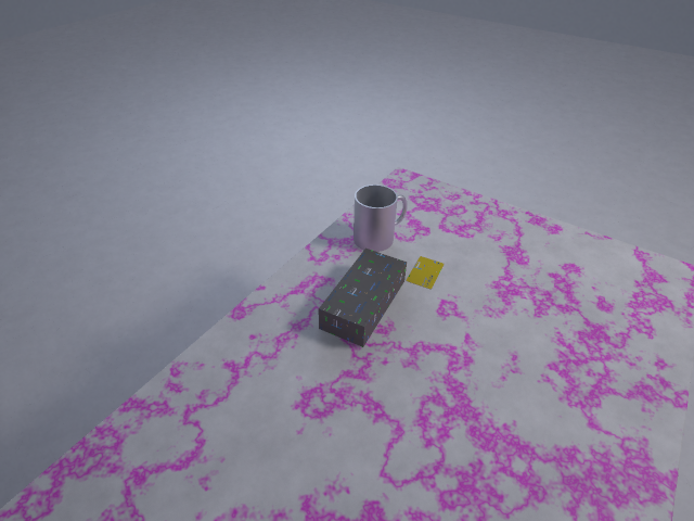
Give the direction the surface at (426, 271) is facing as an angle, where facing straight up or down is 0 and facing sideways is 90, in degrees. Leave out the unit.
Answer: 0
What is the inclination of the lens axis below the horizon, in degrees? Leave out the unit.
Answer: 41
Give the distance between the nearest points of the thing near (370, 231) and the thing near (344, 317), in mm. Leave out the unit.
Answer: 54
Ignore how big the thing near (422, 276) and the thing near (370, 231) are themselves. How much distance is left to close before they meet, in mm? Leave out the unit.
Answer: 68
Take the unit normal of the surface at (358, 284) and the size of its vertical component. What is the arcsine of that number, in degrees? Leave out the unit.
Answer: 90
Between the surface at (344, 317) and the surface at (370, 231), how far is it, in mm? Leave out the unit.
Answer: 244
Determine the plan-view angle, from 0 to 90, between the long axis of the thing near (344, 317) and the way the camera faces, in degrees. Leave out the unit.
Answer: 27
